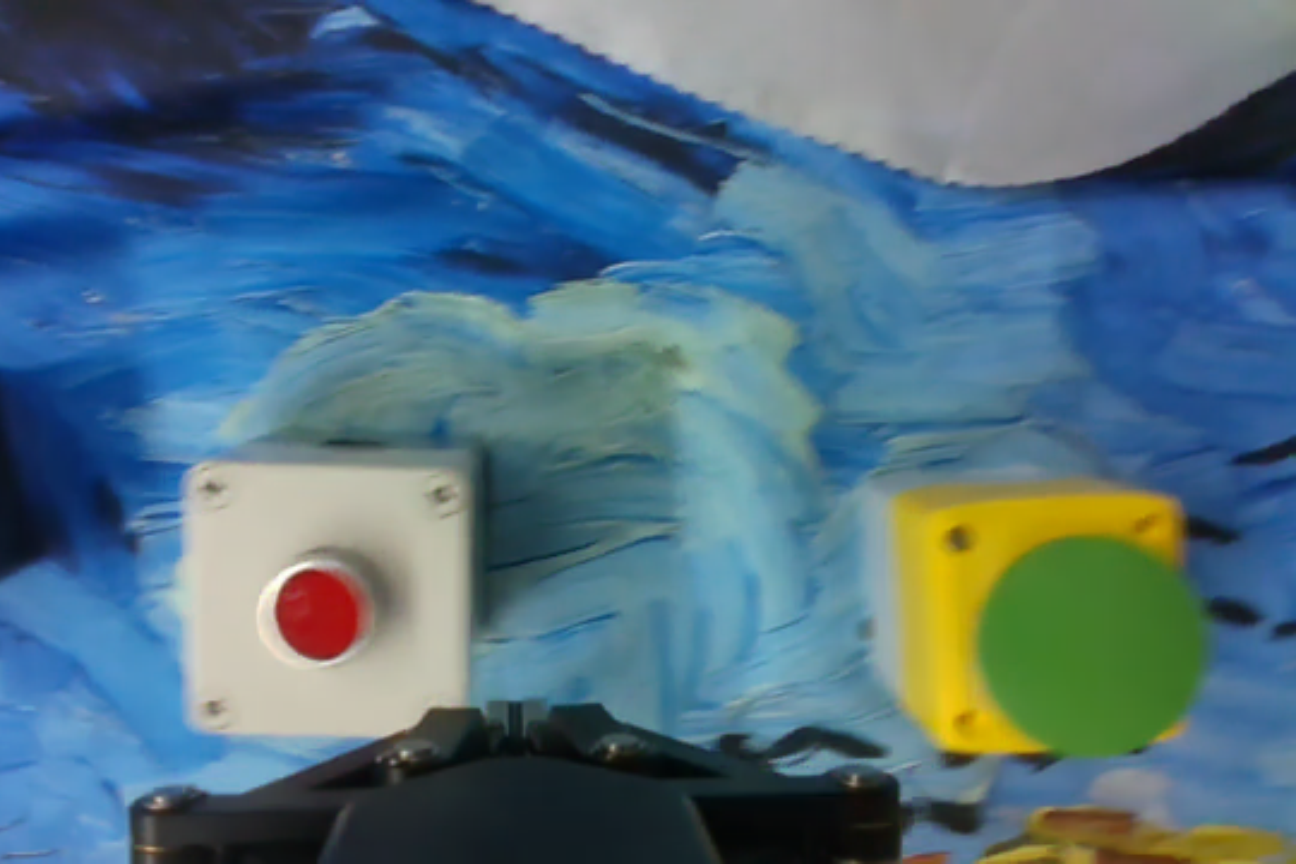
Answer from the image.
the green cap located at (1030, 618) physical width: 2 inches
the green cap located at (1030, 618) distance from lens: 11 inches
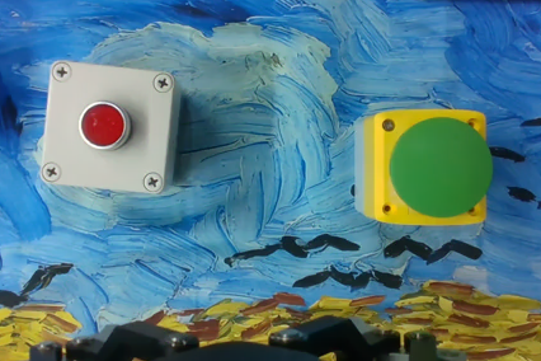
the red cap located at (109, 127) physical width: 1 inch
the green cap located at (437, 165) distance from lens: 13 inches
